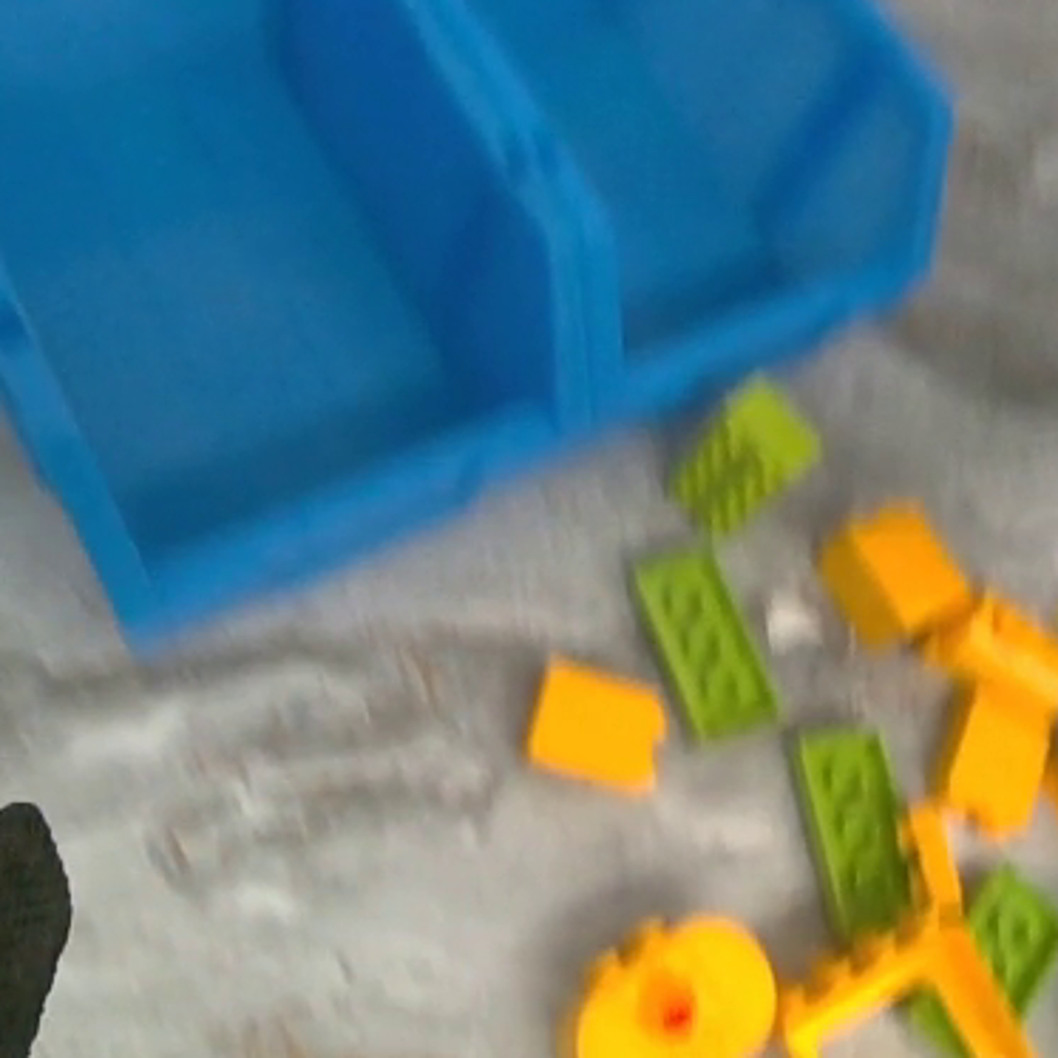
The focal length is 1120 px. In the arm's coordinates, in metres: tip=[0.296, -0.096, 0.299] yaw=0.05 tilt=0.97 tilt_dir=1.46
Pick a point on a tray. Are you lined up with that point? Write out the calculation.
Tray: at (336, 526)
Where the gripper would land, going straight down: (385, 1025)
Offset right in the image ≈ -0.029 m
Offset up in the image ≈ 0.127 m
Image right, in the arm's axes = (cos(yaw), sin(yaw)) = (cos(0.05), sin(0.05)) = (0.999, 0.050)
Image up, in the arm's axes = (-sin(yaw), cos(yaw)) = (-0.050, 0.999)
Move = offset right × image right + offset up × image up = -0.029 × (0.999, 0.050) + 0.127 × (-0.050, 0.999) = (-0.035, 0.125) m
Goal = tip + move = (0.296, -0.096) + (-0.035, 0.125) = (0.261, 0.029) m
Length of the move = √((-0.035)² + 0.125²) = 0.130 m
Lined up (within 0.02 m)? 0.130 ≥ 0.02, so no
